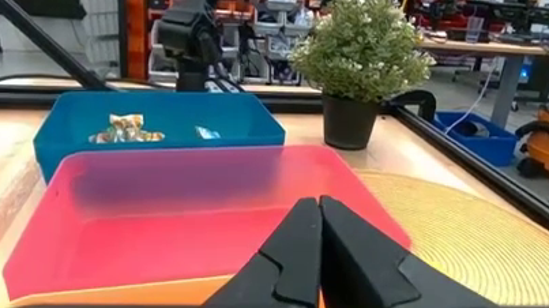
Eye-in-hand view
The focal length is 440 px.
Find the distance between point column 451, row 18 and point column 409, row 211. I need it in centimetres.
293 centimetres
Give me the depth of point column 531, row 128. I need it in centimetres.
258 centimetres
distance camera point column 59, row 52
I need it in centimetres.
66 centimetres
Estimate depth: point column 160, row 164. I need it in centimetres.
42 centimetres
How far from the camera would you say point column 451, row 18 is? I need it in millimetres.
3020 millimetres
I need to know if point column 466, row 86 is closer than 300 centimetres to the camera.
no
